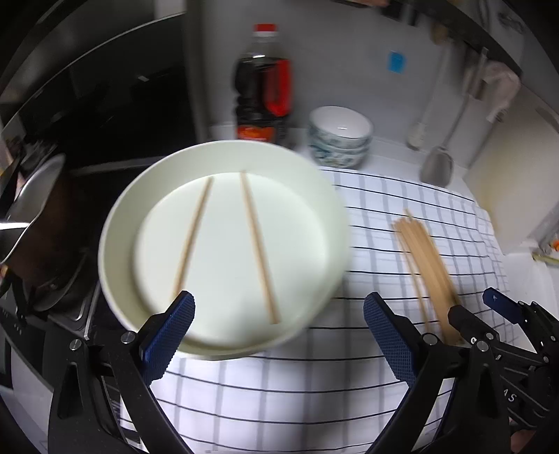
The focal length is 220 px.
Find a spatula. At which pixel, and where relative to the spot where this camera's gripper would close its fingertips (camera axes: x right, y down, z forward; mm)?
[438, 167], offset (348, -179, 230)

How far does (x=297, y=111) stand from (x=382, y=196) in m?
0.239

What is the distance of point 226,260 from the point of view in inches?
9.78

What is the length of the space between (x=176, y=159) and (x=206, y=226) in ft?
0.378

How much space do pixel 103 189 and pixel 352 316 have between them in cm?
52.5

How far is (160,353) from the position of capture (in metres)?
0.066

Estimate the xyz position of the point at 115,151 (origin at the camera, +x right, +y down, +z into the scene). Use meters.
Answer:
(-0.374, -0.187, 0.357)

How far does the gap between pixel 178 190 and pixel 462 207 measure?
58.7 cm

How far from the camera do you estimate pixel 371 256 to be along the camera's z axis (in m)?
0.293

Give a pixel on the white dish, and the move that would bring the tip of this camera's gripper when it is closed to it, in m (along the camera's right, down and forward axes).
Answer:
(335, 209), offset (0.067, -0.064, 0.119)

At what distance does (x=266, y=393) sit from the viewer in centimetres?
18.3

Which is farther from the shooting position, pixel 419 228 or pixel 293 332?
pixel 419 228

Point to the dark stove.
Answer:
(104, 104)

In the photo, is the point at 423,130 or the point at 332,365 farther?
the point at 423,130

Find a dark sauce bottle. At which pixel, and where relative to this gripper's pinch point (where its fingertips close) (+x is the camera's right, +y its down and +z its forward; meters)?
(264, 91), offset (-0.023, -0.251, 0.144)

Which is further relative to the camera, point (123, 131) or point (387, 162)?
point (387, 162)

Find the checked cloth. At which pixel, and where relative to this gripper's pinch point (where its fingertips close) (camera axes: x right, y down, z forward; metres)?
(287,394), offset (0.008, 0.138, 0.053)

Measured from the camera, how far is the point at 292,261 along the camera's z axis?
0.255 metres

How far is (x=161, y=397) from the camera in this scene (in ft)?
0.529

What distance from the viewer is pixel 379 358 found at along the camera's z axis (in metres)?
0.210

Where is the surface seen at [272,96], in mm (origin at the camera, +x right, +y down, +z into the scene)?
(-11, -213, 284)

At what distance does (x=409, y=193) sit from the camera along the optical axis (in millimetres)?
362

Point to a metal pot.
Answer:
(31, 209)
